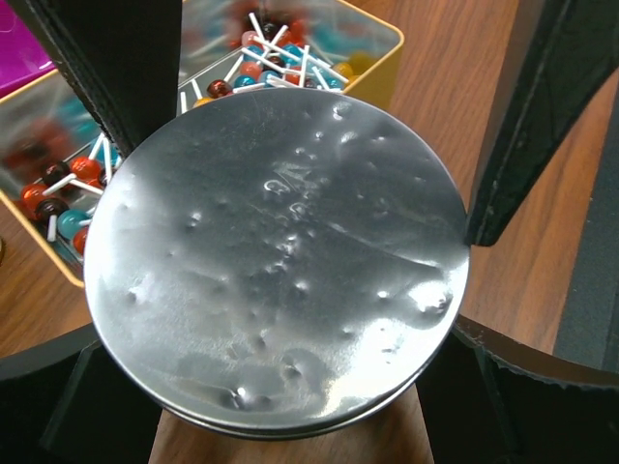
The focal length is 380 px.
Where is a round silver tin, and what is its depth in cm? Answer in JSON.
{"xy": [280, 261], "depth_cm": 7.9}
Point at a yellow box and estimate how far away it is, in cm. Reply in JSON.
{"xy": [386, 76], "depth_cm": 19.6}
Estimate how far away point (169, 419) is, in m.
0.152
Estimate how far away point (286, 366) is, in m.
0.070
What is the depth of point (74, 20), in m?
0.073
